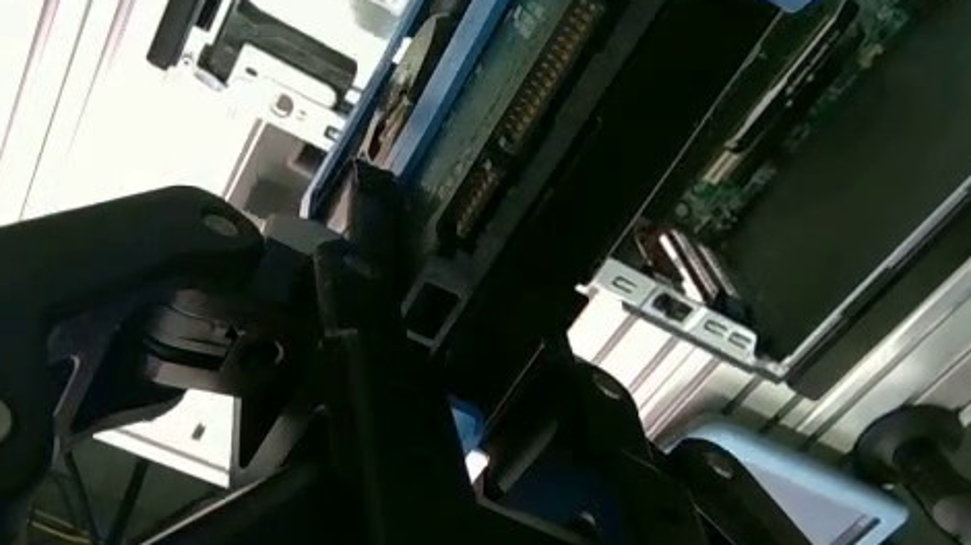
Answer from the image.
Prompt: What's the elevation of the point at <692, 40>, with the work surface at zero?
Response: 391 millimeters.

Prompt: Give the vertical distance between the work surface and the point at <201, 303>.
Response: 412 millimeters.

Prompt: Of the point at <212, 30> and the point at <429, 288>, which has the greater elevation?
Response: The point at <429, 288>.

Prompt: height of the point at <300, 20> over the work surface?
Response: 160 millimeters.

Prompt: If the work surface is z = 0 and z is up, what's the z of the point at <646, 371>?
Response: 0 millimeters.

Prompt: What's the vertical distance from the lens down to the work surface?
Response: 501 millimeters.

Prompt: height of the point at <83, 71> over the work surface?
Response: 0 millimeters.

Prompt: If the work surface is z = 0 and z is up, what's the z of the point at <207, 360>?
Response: 414 millimeters.

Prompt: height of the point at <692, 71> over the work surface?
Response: 391 millimeters.

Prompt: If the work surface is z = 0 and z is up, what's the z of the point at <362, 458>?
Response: 442 millimeters.

